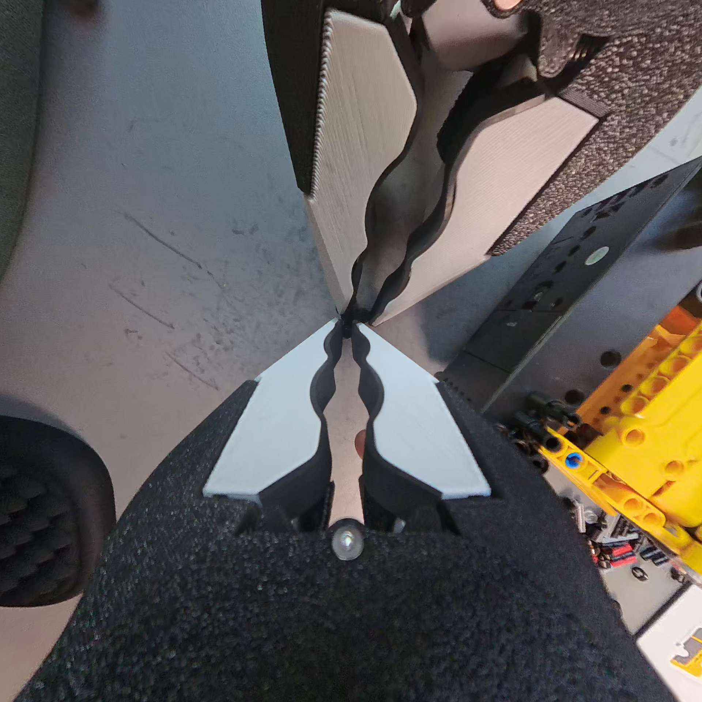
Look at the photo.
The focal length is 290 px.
From the lens, the spot at (145,505) is about 6.1 cm away.
Measured from the camera, the closer of the white booklet at (676,638) and the spot at (569,571) is the spot at (569,571).
Of the spot at (62,141) and the spot at (614,413), the one nearer the lens is the spot at (614,413).
Comparing the spot at (305,454) with the spot at (664,153), the nearer to the camera is the spot at (305,454).
The range from the camera to the spot at (299,70) is 6.9 cm.
The straight-line distance between the white booklet at (676,638) and the spot at (569,571) is 31.9 cm.
In the real scene, the spot at (614,413) and the spot at (145,505) are separated by 13.3 cm, point to point.
The spot at (62,141) and the spot at (305,454) sit about 18.5 cm from each other.
